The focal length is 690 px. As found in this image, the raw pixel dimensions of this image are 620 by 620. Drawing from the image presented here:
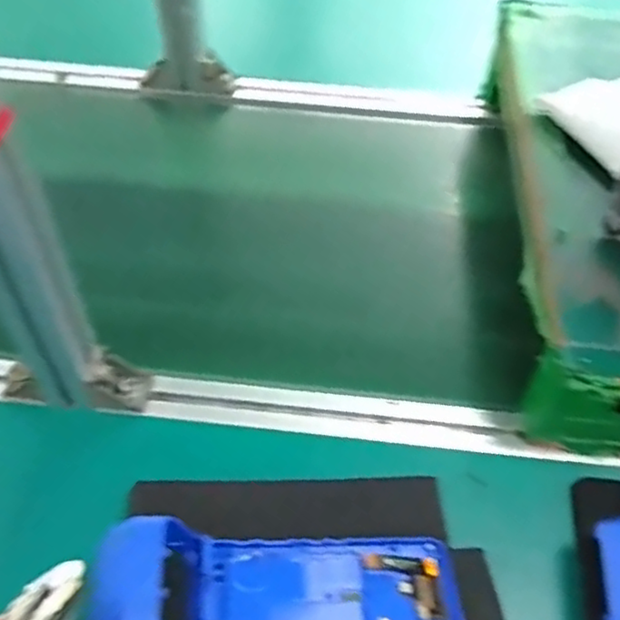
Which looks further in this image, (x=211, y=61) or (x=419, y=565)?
(x=211, y=61)

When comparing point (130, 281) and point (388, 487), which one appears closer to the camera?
point (388, 487)

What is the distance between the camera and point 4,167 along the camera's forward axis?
0.39m

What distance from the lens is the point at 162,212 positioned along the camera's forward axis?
67.4cm

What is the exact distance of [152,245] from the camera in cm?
65.1

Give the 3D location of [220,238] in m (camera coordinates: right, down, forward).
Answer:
(-0.093, -0.071, 0.711)

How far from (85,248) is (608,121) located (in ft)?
1.66

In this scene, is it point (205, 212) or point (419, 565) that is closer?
point (419, 565)

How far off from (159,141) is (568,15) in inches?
20.64

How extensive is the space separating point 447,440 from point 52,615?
342mm

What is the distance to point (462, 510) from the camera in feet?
1.69

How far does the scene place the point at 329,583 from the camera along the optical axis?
0.44 meters

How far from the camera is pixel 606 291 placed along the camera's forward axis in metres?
0.53

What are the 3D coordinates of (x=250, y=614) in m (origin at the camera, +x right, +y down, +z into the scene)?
(-0.038, 0.195, 0.423)

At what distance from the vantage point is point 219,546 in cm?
44.3

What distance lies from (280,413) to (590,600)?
279 millimetres

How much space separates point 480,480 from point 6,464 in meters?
0.41

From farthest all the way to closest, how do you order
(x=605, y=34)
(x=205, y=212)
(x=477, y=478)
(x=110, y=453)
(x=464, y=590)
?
(x=605, y=34)
(x=205, y=212)
(x=110, y=453)
(x=477, y=478)
(x=464, y=590)

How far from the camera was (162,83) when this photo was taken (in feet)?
2.89

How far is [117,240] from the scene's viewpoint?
0.62 m

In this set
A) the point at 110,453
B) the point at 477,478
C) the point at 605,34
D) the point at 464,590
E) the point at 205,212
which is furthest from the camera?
the point at 605,34

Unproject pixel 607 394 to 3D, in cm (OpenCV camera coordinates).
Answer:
(20.7, 6.0, 47.4)

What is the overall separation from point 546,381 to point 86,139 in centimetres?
74.3
